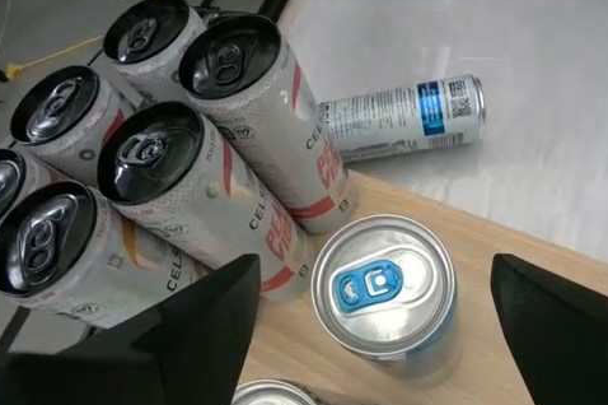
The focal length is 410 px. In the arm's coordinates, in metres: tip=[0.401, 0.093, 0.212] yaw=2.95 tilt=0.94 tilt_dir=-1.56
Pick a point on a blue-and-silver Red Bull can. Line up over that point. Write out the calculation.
Blue-and-silver Red Bull can: at (383, 279)
Spot straight below the gripper: (391, 307)
Offset right in the image ~ -0.002 m
Offset up in the image ~ 0.010 m
Image right, in the arm's axes = (cos(yaw), sin(yaw)) = (cos(2.95), sin(2.95)) = (-0.982, 0.190)
Image up, in the arm's axes = (-sin(yaw), cos(yaw)) = (-0.190, -0.982)
Move = offset right * image right + offset up * image up = -0.002 * (-0.982, 0.190) + 0.010 * (-0.190, -0.982) = (0.000, -0.010) m
Goal = tip + move = (0.401, 0.093) + (0.000, -0.010) = (0.401, 0.083) m
Distance to move = sqrt(0.000**2 + (-0.010)**2) = 0.010 m
Already lined up (within 0.02 m)? 0.010 < 0.02, so yes
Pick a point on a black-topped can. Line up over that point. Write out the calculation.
Black-topped can: at (4, 175)
Spot straight below the gripper: (391, 307)
Offset right in the image ~ -0.183 m
Offset up in the image ~ 0.075 m
Image right, in the arm's axes = (cos(yaw), sin(yaw)) = (cos(2.95), sin(2.95)) = (-0.982, 0.190)
Image up, in the arm's axes = (-sin(yaw), cos(yaw)) = (-0.190, -0.982)
Move = offset right * image right + offset up * image up = -0.183 * (-0.982, 0.190) + 0.075 * (-0.190, -0.982) = (0.165, -0.108) m
Goal = tip + move = (0.401, 0.093) + (0.165, -0.108) = (0.566, -0.015) m
Distance to move = sqrt(0.165**2 + (-0.108)**2) = 0.197 m
Already lined up (within 0.02 m)? 0.197 >= 0.02, so no
